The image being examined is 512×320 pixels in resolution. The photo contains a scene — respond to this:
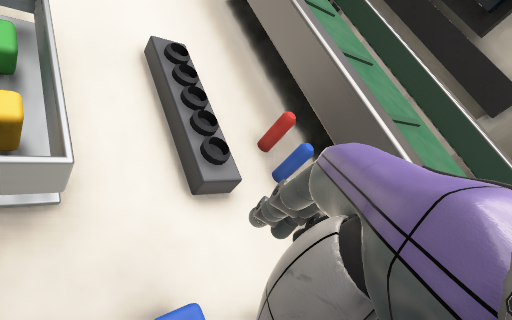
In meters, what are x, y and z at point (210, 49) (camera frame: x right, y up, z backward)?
(-0.073, 0.178, -0.532)

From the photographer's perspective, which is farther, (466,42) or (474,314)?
(466,42)

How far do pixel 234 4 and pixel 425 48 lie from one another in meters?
1.12

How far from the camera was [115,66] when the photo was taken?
0.39m

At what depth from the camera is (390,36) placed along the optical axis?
786 mm

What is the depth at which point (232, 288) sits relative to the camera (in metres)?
0.30

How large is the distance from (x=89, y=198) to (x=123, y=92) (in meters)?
0.14

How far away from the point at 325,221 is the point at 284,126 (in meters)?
0.33

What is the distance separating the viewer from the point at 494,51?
4.173 feet

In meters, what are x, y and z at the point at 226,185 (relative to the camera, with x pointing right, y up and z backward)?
(-0.031, -0.027, -0.343)

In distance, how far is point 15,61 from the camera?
0.28 metres

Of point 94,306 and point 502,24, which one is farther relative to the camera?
point 502,24

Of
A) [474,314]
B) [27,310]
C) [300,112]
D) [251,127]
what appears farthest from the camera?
[300,112]

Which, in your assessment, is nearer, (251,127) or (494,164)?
(251,127)

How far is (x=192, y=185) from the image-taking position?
1.085ft

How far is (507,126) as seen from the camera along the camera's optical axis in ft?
4.24

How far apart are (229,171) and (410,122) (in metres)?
0.43

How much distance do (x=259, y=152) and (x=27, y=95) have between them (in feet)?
0.85

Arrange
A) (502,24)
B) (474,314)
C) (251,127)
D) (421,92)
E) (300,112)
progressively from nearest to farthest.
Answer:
(474,314) → (251,127) → (300,112) → (421,92) → (502,24)

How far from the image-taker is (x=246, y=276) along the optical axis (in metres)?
0.31

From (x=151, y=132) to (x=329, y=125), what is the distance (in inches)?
8.27

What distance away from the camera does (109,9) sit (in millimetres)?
445

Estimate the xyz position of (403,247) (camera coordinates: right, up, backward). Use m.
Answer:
(0.030, -0.018, -0.067)
